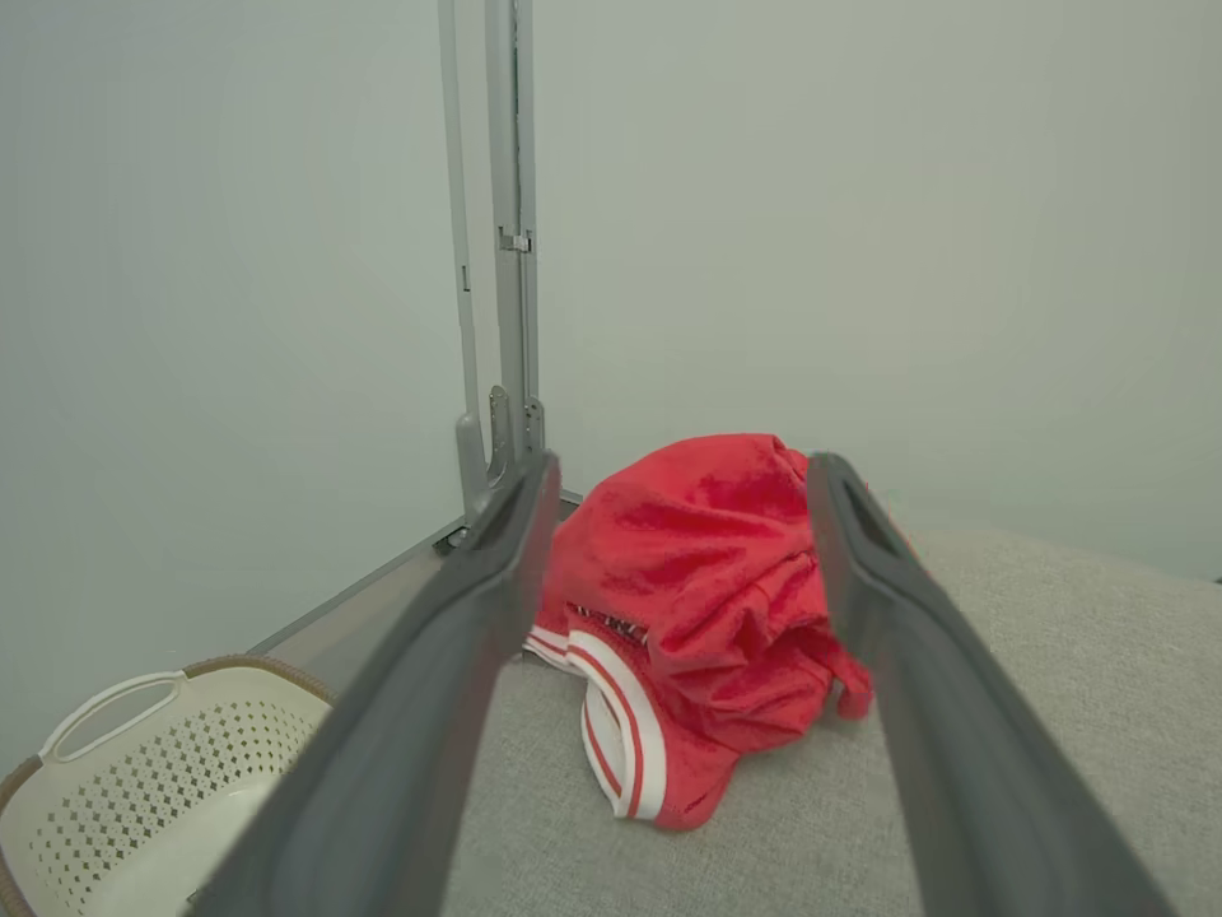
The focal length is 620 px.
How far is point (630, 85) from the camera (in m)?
0.778
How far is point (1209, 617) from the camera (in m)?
0.390
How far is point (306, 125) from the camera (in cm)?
59.7
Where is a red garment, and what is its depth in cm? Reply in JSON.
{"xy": [702, 611], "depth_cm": 25.2}
